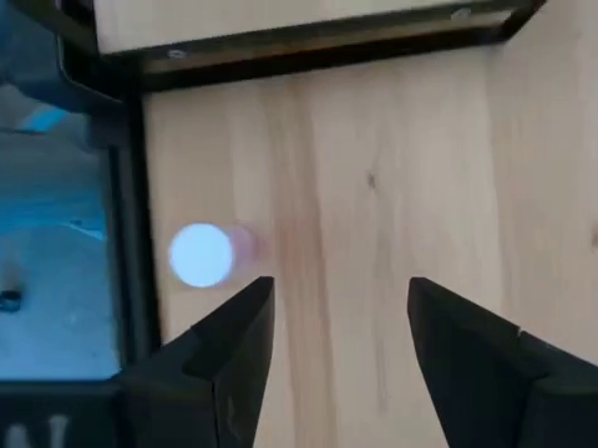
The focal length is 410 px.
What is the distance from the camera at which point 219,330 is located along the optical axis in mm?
72

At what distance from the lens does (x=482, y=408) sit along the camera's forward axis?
7.2 centimetres

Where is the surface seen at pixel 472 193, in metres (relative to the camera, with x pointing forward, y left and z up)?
(0.211, -0.093, 0.016)

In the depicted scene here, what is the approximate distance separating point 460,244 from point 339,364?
0.093 meters

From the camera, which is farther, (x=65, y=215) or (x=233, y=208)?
(x=65, y=215)

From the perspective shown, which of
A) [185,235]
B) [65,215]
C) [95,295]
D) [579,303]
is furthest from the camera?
[95,295]

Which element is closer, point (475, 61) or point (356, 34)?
point (356, 34)

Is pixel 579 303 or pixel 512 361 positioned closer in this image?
pixel 512 361

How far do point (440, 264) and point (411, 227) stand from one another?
0.083 feet

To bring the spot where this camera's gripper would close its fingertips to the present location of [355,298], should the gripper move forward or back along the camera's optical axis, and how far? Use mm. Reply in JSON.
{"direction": "forward", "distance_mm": 111}

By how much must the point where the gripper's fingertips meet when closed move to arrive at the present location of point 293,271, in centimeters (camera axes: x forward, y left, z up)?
(11.5, 1.7, -0.9)

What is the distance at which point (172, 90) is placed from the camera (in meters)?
0.229

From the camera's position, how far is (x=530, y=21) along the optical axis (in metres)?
0.205

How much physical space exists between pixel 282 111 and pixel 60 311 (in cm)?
113.6

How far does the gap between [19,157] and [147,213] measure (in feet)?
1.428

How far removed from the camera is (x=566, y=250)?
0.206 metres

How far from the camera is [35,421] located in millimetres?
36

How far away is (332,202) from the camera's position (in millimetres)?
220

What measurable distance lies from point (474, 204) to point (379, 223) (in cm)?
5.1

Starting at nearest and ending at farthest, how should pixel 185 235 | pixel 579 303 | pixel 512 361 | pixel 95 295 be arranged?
pixel 512 361 → pixel 185 235 → pixel 579 303 → pixel 95 295

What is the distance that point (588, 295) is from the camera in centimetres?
20.6

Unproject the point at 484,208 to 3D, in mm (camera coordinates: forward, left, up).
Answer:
(211, -99, 8)

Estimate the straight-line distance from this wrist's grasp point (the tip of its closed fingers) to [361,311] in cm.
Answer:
11.7

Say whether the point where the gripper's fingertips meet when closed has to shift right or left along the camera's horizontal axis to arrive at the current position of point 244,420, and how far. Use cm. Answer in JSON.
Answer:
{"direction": "left", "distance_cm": 2.4}

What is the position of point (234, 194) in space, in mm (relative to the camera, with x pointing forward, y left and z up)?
(226, 36, 16)

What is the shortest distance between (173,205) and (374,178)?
0.374 ft

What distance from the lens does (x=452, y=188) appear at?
212mm
